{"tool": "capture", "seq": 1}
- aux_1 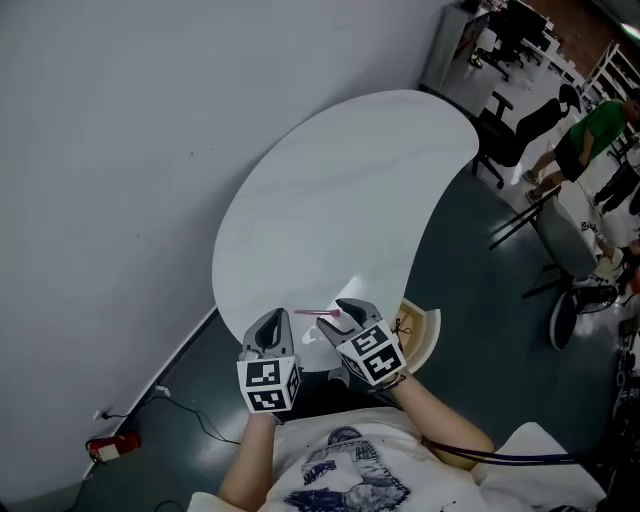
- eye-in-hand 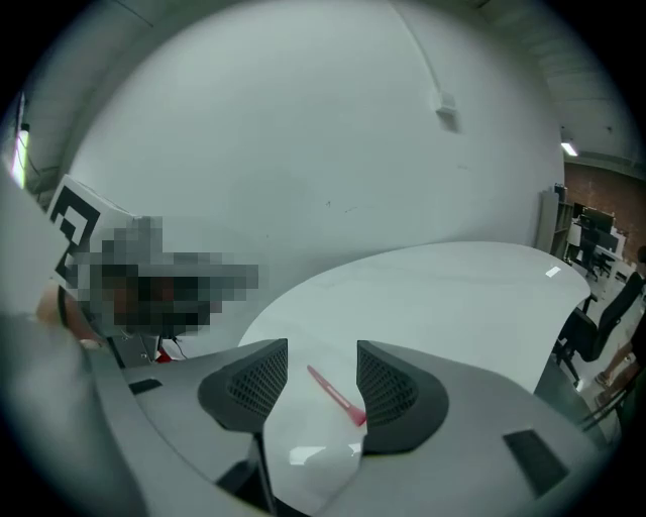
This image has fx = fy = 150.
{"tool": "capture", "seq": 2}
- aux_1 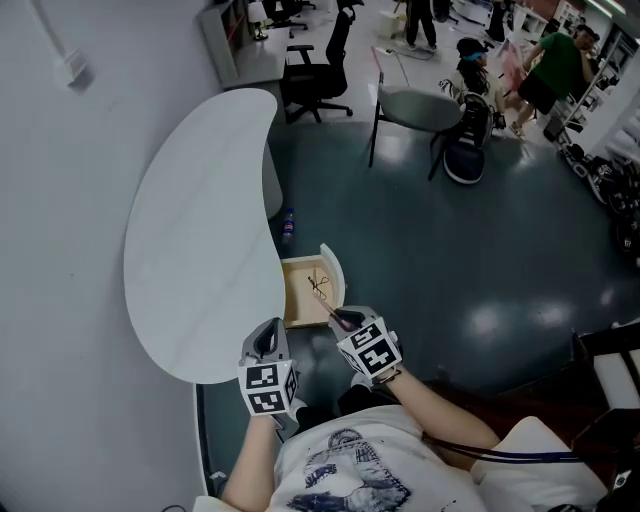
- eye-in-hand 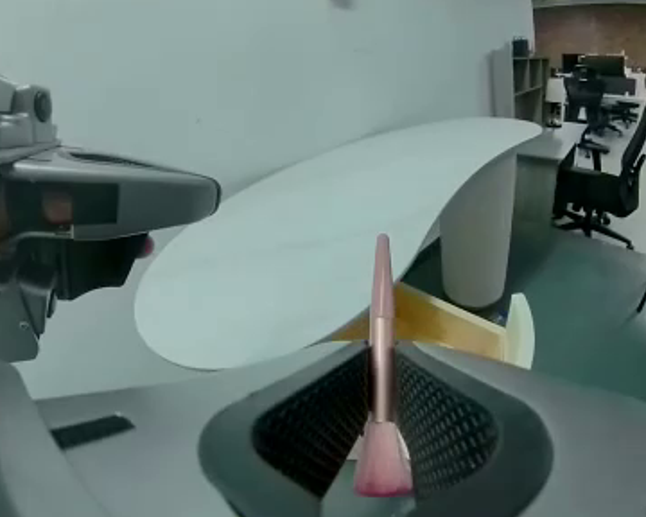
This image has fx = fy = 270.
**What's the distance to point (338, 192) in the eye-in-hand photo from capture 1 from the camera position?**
49.3 cm

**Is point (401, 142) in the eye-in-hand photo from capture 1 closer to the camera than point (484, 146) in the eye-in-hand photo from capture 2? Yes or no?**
Yes

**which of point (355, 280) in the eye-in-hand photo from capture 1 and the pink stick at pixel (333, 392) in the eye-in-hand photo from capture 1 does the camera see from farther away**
Point (355, 280) in the eye-in-hand photo from capture 1

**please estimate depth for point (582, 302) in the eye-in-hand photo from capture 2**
88.0 cm

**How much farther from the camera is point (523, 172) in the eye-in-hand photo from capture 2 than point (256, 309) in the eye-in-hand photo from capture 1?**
58.7 cm

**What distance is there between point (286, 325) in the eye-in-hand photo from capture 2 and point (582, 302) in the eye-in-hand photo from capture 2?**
129.1 cm

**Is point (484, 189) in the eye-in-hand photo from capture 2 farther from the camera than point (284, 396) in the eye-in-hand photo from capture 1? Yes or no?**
Yes

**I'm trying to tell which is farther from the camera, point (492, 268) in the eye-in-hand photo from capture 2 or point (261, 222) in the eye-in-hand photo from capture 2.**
Point (492, 268) in the eye-in-hand photo from capture 2

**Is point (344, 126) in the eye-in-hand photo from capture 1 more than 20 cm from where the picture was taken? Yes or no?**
Yes

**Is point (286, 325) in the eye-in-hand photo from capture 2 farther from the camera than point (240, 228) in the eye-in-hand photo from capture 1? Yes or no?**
No

